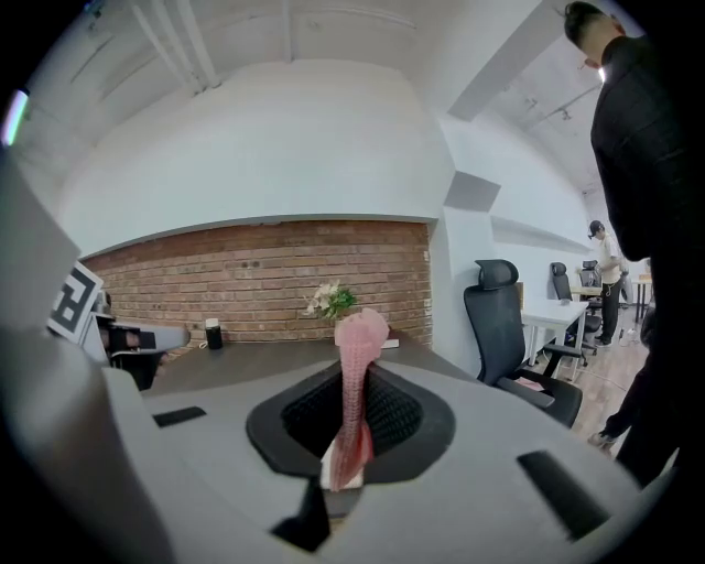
17 inches: is the spot at pixel x=448, y=184 farther than that from the camera?
(A) Yes (B) No

(A) Yes

Which one is more distant from the lens: the spot at pixel x=391, y=249 or the spot at pixel x=386, y=207?
(A) the spot at pixel x=386, y=207 (B) the spot at pixel x=391, y=249

(B) the spot at pixel x=391, y=249

Please report the distance between the lens and the spot at pixel x=409, y=235.
(A) 40.3 inches (B) 5.4 inches (C) 20.6 inches (D) 10.6 inches

(A) 40.3 inches

Is the spot at pixel x=316, y=320 more than 60 inches from where the picture was taken?
(A) Yes (B) No

(B) No

Estimate the distance from the camera to the spot at pixel x=470, y=348.
(A) 33.1 inches (B) 6.5 inches (C) 11.2 inches (D) 19.3 inches

(A) 33.1 inches

How far is the spot at pixel x=346, y=271 from where the picture was taken?
(A) 53.6 inches (B) 37.3 inches

(B) 37.3 inches

Quick check: how far is the spot at pixel x=316, y=320 from the spot at pixel x=391, y=249?
(A) 11.3 inches (B) 5.3 inches (C) 2.5 inches (D) 24.1 inches

(D) 24.1 inches

